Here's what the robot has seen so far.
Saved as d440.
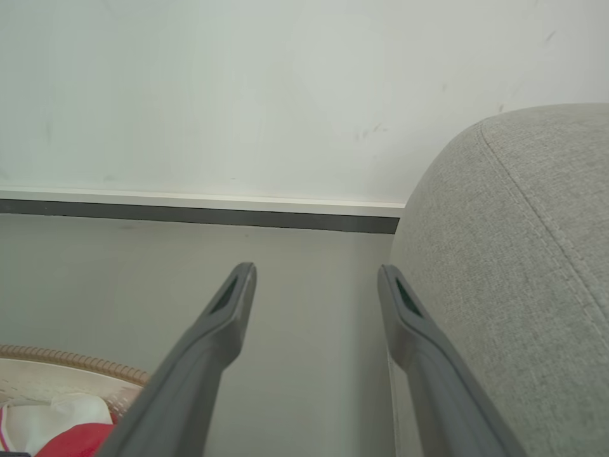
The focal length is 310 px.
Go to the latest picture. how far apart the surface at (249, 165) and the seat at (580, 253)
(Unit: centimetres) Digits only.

51.3

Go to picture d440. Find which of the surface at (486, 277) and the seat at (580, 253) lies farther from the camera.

surface at (486, 277)

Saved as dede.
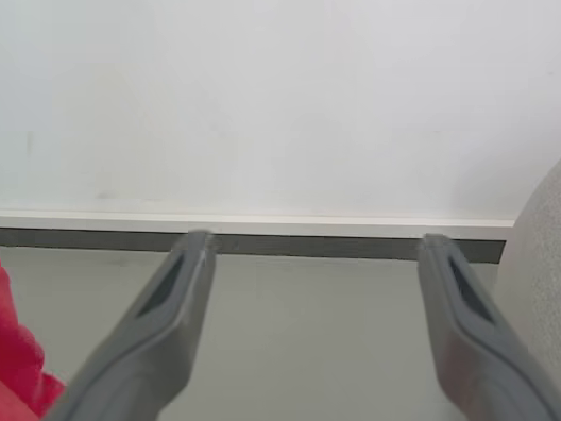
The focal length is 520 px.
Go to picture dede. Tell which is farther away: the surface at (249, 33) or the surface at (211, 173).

surface at (211, 173)

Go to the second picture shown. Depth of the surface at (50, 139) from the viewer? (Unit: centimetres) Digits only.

74.0

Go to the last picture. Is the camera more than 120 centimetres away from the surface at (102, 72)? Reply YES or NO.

NO

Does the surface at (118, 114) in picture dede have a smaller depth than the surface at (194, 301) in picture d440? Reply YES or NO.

NO

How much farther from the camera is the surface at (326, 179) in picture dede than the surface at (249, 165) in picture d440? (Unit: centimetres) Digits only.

11.5

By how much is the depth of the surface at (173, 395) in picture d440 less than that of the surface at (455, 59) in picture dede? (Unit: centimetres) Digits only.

49.8

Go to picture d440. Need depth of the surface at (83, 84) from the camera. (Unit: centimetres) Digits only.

51.0

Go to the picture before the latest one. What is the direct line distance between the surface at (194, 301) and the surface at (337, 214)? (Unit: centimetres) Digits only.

30.6

